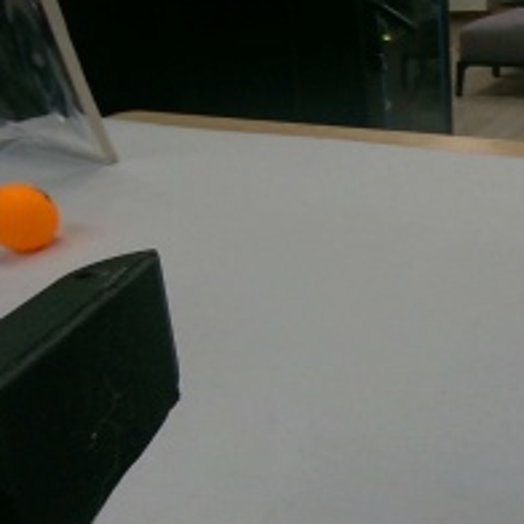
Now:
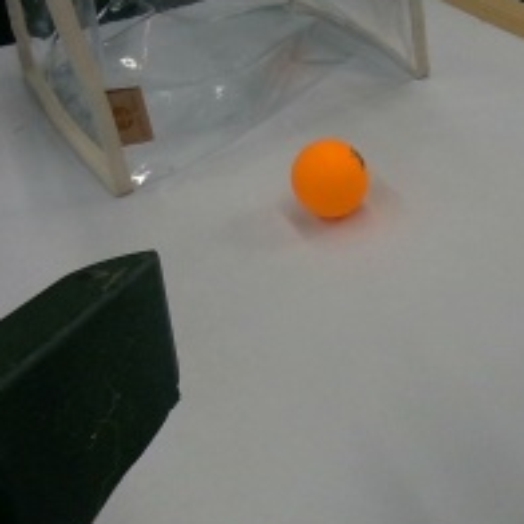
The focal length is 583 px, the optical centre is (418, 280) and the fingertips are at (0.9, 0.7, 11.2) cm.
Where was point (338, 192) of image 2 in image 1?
[29, 224]
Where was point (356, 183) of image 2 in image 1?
[47, 214]
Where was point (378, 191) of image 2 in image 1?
[75, 226]
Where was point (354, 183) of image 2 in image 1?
[44, 214]
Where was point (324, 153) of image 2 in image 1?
[9, 192]
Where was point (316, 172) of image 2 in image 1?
[4, 209]
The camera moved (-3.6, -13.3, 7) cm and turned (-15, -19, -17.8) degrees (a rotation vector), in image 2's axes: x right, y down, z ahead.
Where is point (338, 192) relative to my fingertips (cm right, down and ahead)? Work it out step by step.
Match in image 1: (29, 224)
Lens distortion: small
With the camera's turn undone = (29, 224) rotated by (15, 19, 17.8) degrees = (298, 0)
Shift in y = 0 − 192 = -192 px
Pixels from centre = 0 − 280 = -280 px
Depth = (focal length × move down − pixels from centre × move ahead) ÷ shift = (583 × (-13.3) − (-280) × 7) ÷ (-192) = (-7753.9 − (-1960)) ÷ (-192) = -5793.9 ÷ (-192) = 30.2 cm
Right of the camera = (x − centre x) × depth ÷ focal length = (338 − 418) × 30.2 ÷ 583 = -4.1 cm
Down from the camera = (y − centre y) × depth ÷ focal length = (192 − 280) × 30.2 ÷ 583 = -4.6 cm
Offset = (right, down, depth) − fingertips = (-4.1, -4.6, 30.2) − (0.9, 0.7, 11.2) = (-5.0, -5.3, 19.0) cm
Between the fingers? no
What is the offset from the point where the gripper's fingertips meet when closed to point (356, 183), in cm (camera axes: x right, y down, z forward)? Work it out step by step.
Match in image 1: (47, 214)
Lens distortion: small
With the camera's turn undone = (47, 214) rotated by (15, 19, 17.8) degrees = (315, -7)
Shift in y = -7 − 183 = -190 px
Pixels from centre = -7 − 280 = -287 px
Depth = (focal length × move down − pixels from centre × move ahead) ÷ shift = (583 × (-13.3) − (-287) × 7) ÷ (-190) = (-7753.9 − (-2009)) ÷ (-190) = -5744.9 ÷ (-190) = 30.2 cm
Right of the camera = (x − centre x) × depth ÷ focal length = (356 − 418) × 30.2 ÷ 583 = -3.2 cm
Down from the camera = (y − centre y) × depth ÷ focal length = (183 − 280) × 30.2 ÷ 583 = -5.0 cm
Offset = (right, down, depth) − fingertips = (-3.2, -5.0, 30.2) − (0.9, 0.7, 11.2) = (-4.1, -5.7, 19.0) cm
Between the fingers? no
